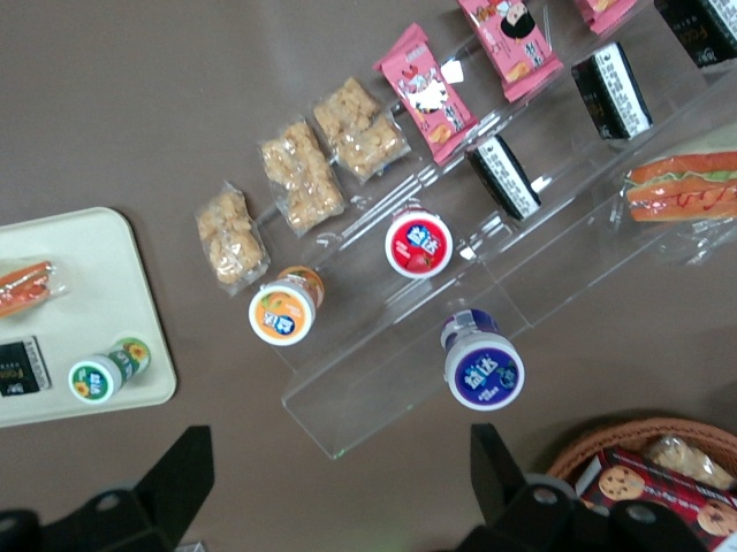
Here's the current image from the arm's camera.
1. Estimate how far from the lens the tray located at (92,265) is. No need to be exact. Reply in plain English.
The tray located at (92,265) appears at a camera distance of 564 millimeters.
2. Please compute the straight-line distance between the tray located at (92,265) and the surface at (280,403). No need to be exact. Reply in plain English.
The straight-line distance between the tray located at (92,265) and the surface at (280,403) is 300 millimeters.
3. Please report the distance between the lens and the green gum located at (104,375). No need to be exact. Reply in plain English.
By my estimate, the green gum located at (104,375) is 505 millimeters from the camera.
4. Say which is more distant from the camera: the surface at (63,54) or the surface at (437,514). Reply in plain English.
Ranking the surface at (63,54) and the surface at (437,514) by depth, the farther comes out as the surface at (437,514).
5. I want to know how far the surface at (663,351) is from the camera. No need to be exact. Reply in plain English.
The camera is separated from the surface at (663,351) by 539 millimeters.
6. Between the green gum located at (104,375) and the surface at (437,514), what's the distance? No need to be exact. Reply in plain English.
Measured in 3D, the distance from the green gum located at (104,375) to the surface at (437,514) is 466 millimeters.
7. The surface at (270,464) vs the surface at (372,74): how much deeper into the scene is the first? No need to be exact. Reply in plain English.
Seen from the camera, the surface at (270,464) lies further off than the surface at (372,74) by about 122 millimeters.
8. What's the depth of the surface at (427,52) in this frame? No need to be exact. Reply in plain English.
The z-distance from the camera to the surface at (427,52) is 423 millimeters.
